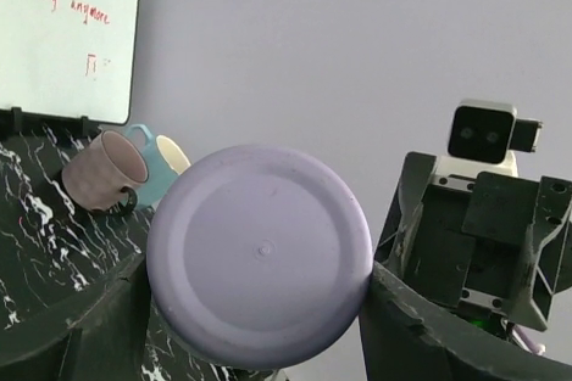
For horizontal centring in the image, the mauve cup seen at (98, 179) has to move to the right.
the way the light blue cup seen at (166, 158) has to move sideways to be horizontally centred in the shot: right.
